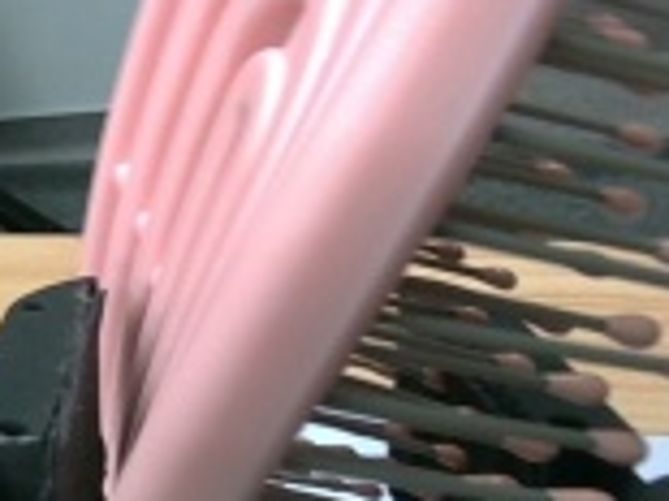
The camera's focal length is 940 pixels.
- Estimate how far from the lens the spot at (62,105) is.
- 1.625 metres.
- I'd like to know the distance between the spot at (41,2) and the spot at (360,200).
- 1.552 metres.
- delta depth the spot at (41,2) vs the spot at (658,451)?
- 1.222 metres.
